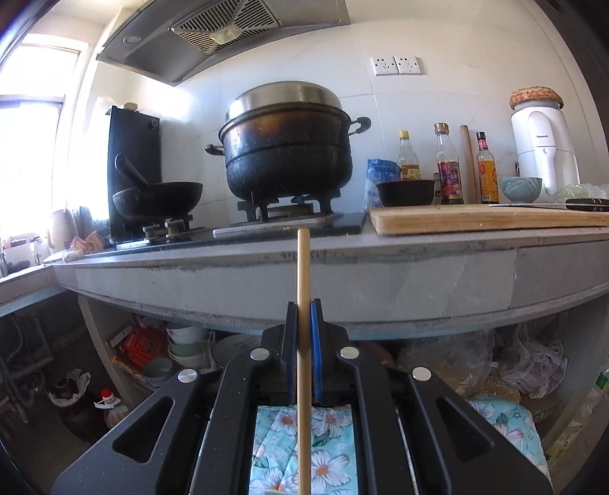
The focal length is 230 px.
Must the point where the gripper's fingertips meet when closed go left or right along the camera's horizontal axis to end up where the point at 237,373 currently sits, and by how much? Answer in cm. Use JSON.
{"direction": "left", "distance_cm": 2.2}

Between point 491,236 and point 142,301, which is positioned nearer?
point 491,236

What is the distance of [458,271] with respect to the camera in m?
0.16

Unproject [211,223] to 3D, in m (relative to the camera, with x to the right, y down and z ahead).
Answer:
(-0.369, -0.117, 0.902)

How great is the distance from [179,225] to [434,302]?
17.37 inches

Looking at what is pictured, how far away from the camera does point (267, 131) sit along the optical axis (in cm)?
36.0

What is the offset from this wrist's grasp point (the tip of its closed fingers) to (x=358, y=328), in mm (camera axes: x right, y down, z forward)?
(49, 31, 66)

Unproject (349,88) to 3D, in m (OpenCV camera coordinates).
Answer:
(0.163, -0.556, 0.647)

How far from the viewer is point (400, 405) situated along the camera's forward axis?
63mm

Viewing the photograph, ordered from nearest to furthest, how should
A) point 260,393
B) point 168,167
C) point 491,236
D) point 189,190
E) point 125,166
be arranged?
1. point 260,393
2. point 491,236
3. point 125,166
4. point 189,190
5. point 168,167

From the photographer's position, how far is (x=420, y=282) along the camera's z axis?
17.2 cm

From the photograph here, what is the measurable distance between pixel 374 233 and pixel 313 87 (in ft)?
1.06

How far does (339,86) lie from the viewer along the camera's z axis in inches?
25.78

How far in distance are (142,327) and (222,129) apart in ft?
2.41

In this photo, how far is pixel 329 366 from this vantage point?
76mm

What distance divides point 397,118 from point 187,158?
853 millimetres

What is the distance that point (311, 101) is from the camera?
355 mm

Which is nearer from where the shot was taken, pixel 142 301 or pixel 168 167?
pixel 142 301

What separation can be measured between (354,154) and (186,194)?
52.2 cm

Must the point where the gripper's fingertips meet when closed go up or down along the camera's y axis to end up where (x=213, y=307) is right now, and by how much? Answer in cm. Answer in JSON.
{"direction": "down", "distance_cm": 2.3}

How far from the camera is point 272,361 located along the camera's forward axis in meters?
0.08

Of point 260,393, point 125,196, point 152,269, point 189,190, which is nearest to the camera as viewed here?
point 260,393

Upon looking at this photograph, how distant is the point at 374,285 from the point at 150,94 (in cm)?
145.0

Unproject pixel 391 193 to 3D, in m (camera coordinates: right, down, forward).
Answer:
(0.206, -0.133, 0.496)

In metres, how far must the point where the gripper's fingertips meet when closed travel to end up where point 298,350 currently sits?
0.03

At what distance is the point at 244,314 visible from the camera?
22.5 centimetres

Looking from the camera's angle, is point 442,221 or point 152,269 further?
point 152,269
